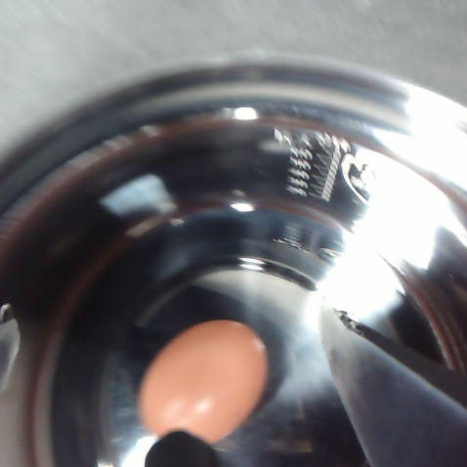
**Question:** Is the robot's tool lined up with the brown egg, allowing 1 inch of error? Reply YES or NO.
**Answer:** NO.

